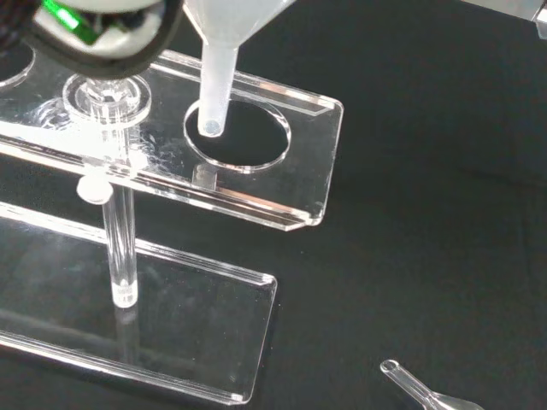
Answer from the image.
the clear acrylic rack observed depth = 36.3 cm
